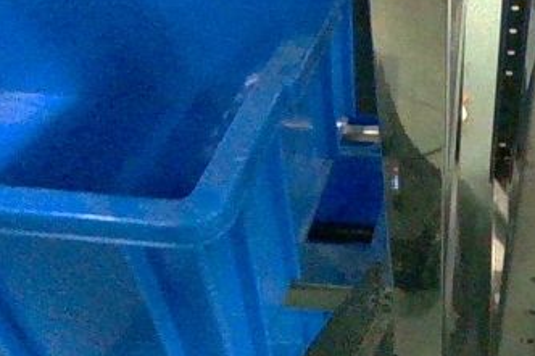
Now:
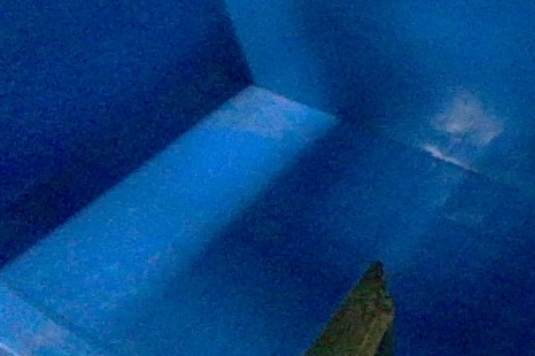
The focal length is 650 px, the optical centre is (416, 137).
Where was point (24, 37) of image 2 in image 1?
out of view
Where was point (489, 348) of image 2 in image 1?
hidden
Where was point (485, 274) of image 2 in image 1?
hidden
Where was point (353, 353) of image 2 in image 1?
on the gripper
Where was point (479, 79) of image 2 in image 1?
[171, 21]
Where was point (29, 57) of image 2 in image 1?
out of view
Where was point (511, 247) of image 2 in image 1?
hidden
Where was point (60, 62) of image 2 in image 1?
out of view
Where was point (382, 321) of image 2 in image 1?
on the gripper
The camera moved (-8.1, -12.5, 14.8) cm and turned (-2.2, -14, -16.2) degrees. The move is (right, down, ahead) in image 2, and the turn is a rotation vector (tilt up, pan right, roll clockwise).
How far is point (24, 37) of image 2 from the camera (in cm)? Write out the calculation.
Match in image 1: out of view, so can't triangulate
Depth ≈ 44.3 cm
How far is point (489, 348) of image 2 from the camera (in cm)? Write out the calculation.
Match in image 1: hidden, so can't triangulate
Depth ≈ 40.5 cm
